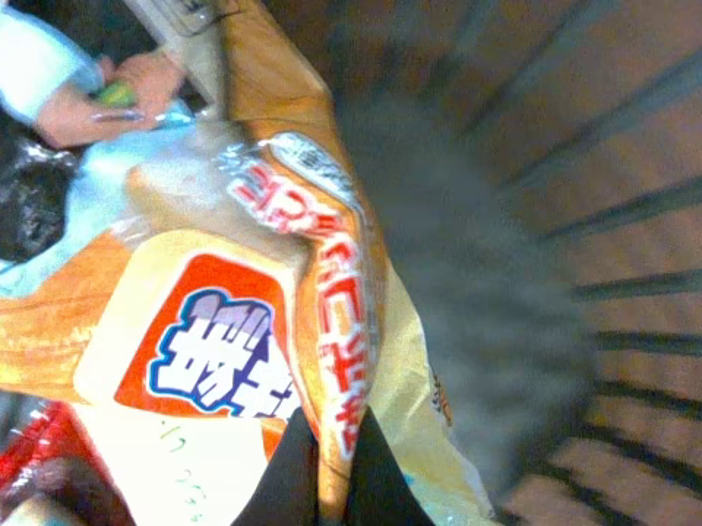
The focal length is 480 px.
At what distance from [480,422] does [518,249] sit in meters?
0.09

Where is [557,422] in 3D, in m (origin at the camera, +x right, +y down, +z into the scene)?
(0.109, 0.085, 0.253)

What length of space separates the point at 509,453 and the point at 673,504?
7.4 centimetres

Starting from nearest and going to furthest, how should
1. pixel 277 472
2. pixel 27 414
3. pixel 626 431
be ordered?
pixel 277 472, pixel 626 431, pixel 27 414

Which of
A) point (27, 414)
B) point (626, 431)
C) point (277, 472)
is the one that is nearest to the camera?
point (277, 472)

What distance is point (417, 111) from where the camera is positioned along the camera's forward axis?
25.9 centimetres

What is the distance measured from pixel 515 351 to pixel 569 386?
0.04 metres

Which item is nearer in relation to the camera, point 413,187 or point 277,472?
point 277,472

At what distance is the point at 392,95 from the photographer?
25.8 cm

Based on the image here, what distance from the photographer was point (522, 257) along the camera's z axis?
0.25m

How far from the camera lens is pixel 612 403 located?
23.9 cm

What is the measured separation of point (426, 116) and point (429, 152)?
0.02 m

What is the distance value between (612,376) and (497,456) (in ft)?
0.23

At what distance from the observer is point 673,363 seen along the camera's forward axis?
217mm

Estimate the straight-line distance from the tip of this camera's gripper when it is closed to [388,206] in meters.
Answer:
0.17

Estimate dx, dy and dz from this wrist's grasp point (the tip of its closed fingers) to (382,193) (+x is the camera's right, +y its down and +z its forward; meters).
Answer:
(0.020, -0.071, 0.162)

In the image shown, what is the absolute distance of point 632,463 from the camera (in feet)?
0.70

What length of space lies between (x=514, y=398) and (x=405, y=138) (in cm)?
14.9

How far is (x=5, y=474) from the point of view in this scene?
22.3cm

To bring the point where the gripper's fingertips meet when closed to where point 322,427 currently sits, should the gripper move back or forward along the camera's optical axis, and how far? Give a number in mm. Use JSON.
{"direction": "back", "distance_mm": 23}

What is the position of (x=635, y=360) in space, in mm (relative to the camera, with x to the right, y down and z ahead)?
(140, 48, 236)

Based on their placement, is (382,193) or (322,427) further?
(382,193)

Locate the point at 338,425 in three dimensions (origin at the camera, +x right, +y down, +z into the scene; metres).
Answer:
(-0.002, 0.025, 0.072)

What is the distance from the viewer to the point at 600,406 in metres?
0.24

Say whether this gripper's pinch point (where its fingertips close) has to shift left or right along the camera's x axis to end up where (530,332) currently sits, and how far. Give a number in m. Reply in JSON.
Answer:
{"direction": "right", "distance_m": 0.097}

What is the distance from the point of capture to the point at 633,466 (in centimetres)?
21.3

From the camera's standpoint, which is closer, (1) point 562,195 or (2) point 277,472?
(2) point 277,472
